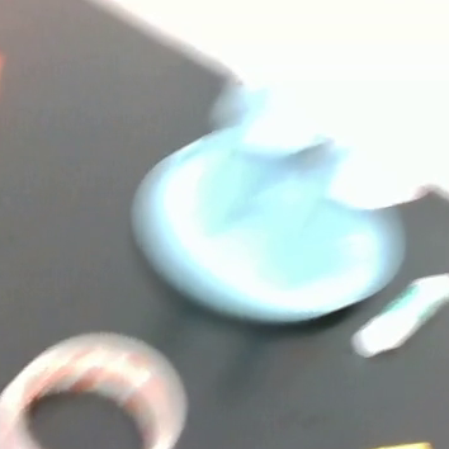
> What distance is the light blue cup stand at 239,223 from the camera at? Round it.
From the lens, the light blue cup stand at 239,223 is about 0.55 m away.
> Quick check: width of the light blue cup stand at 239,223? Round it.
The light blue cup stand at 239,223 measures 0.17 m across.
